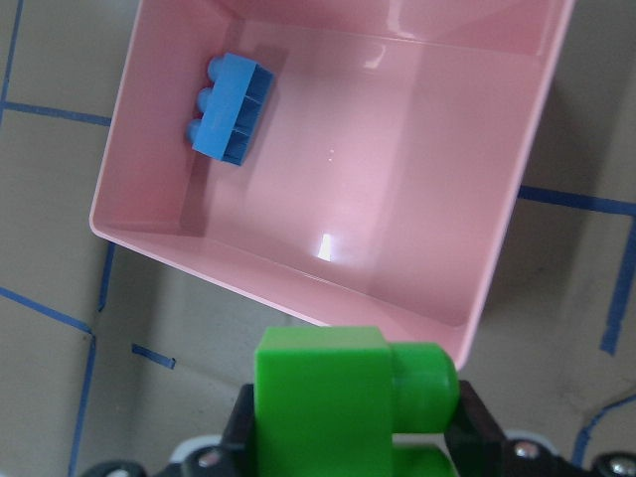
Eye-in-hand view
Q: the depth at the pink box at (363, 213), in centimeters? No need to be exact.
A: Around 41 centimeters.
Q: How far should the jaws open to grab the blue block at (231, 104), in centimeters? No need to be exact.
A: Around 6 centimeters.
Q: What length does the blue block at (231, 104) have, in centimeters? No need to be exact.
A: Around 9 centimeters.
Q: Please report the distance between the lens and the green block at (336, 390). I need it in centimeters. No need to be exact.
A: Around 13 centimeters.
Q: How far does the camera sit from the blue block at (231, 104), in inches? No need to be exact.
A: Around 17 inches.
